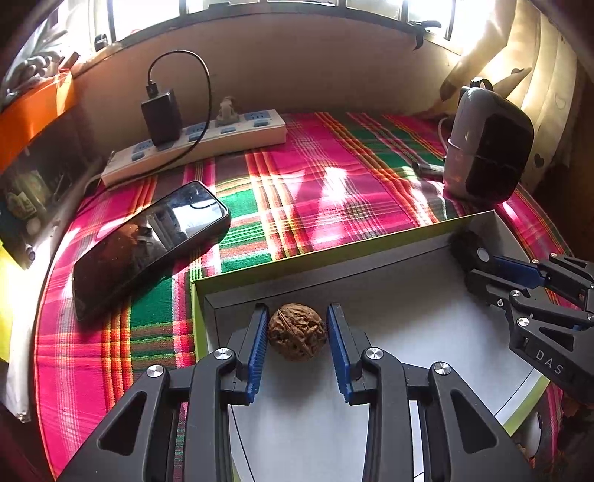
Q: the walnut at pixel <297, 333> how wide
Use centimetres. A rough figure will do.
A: Around 3 cm across.
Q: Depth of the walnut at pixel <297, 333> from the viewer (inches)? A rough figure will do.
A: Roughly 4 in from the viewpoint.
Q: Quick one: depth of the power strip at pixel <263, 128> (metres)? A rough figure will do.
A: Somewhere near 0.24 m.
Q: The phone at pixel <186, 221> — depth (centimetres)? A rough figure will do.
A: Around 17 cm.
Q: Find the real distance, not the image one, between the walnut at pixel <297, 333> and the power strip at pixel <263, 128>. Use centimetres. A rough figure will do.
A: They're about 24 cm apart.
